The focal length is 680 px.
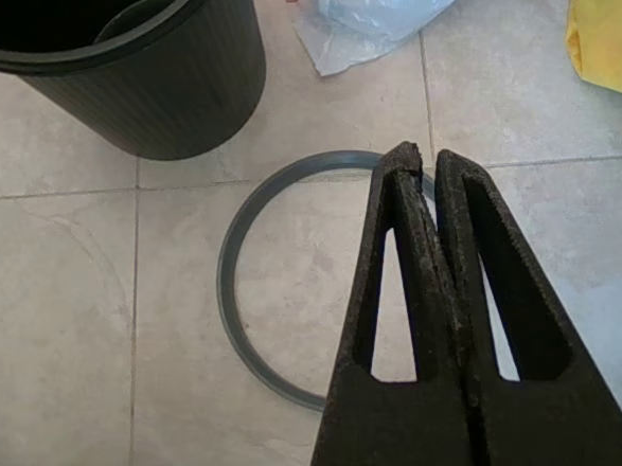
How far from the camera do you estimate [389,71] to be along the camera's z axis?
0.699 m

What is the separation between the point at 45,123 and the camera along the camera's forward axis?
72.7 centimetres

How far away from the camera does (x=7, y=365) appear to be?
67.6cm

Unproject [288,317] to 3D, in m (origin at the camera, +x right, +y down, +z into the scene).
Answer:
(-0.020, 0.079, 0.657)

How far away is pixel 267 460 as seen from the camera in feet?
2.086

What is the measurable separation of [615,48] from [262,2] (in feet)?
1.203

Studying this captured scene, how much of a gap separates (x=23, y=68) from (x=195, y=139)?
0.217 m

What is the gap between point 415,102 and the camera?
690 mm

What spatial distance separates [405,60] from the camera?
2.293 feet

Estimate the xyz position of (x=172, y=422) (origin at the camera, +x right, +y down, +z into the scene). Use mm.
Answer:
(-126, 173, 649)

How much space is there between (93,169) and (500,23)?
0.449 m

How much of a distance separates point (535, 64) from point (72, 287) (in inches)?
20.37

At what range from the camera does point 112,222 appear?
2.281ft

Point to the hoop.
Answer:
(244, 257)

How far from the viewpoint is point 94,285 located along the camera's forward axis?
0.683m
